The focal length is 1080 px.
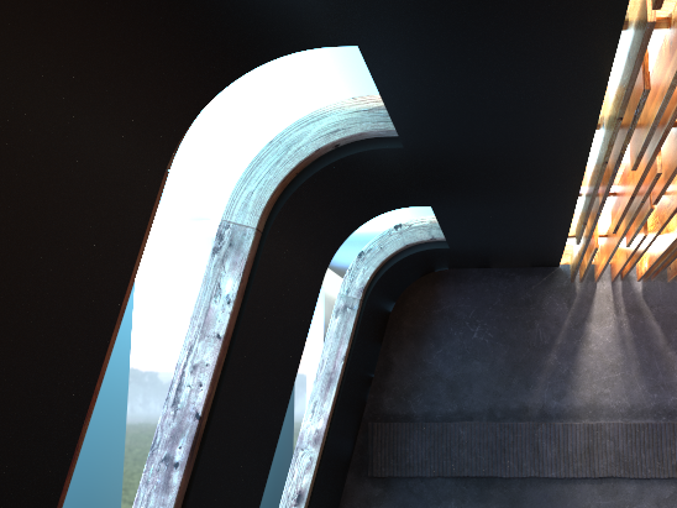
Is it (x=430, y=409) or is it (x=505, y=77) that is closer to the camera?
(x=505, y=77)

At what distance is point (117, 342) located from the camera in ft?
21.7

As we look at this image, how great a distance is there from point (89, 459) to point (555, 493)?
15.1 feet

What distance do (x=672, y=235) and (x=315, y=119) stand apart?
3118 mm

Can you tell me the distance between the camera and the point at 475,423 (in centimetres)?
957

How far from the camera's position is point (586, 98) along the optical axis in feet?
13.8

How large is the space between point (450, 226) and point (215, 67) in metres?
4.01

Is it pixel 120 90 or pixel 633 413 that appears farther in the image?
pixel 633 413

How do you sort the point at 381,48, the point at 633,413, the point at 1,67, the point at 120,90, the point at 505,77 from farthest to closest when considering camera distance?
1. the point at 633,413
2. the point at 505,77
3. the point at 381,48
4. the point at 120,90
5. the point at 1,67

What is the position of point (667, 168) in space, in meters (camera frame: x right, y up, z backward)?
(1.59, 0.41, -5.16)

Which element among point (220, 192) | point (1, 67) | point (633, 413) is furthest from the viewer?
point (633, 413)

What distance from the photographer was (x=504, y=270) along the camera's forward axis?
31.9 ft

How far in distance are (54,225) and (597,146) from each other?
289 centimetres

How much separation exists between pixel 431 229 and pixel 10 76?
19.2 ft

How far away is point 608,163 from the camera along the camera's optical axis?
17.2ft

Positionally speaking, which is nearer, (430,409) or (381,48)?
(381,48)

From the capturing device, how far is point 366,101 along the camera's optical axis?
5000mm

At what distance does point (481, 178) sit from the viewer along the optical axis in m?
5.74

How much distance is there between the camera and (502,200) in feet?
20.9

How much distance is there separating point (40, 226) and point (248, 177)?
218 cm

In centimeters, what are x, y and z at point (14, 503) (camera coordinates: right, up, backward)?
(-91, -69, -324)

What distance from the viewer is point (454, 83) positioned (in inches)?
158

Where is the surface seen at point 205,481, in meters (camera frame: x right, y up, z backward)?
(-0.60, -1.03, -5.19)
